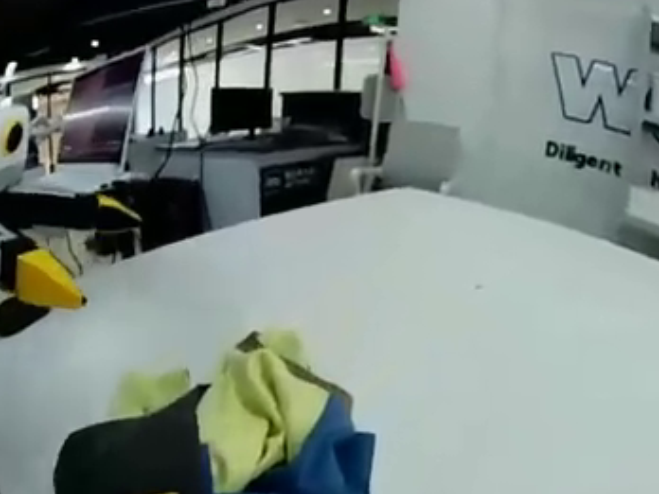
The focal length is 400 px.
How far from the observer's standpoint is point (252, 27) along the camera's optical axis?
14.647ft

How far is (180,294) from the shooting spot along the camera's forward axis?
0.502m

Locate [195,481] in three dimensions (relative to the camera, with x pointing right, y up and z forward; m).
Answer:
(-0.070, -0.113, 0.166)

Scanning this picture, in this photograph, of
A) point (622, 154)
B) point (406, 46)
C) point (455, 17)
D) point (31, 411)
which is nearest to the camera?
point (31, 411)

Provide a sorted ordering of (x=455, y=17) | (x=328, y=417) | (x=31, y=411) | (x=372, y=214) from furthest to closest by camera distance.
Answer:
(x=455, y=17), (x=372, y=214), (x=31, y=411), (x=328, y=417)

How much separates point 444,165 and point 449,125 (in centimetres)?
26.8

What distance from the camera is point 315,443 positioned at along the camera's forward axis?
0.217 meters

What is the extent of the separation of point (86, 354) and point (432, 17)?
286.3 cm

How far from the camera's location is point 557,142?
2.301 meters

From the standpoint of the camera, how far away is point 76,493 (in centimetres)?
15.5

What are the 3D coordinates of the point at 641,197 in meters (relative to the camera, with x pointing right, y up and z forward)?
(1.531, 0.332, 1.554)

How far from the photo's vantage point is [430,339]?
410 mm

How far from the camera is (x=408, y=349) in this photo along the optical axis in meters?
0.391

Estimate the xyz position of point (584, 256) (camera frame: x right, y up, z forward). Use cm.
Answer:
(53.9, 0.2, 73.2)

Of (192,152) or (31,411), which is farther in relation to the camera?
(192,152)

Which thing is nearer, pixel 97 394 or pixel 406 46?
pixel 97 394

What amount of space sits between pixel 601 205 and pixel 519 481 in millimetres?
2584

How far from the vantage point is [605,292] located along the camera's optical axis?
56.1 cm

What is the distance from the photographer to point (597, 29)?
192.6 cm

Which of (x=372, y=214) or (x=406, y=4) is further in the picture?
(x=406, y=4)

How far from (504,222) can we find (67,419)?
3.146 feet

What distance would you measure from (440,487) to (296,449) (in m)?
0.106

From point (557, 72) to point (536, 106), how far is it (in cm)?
30.0
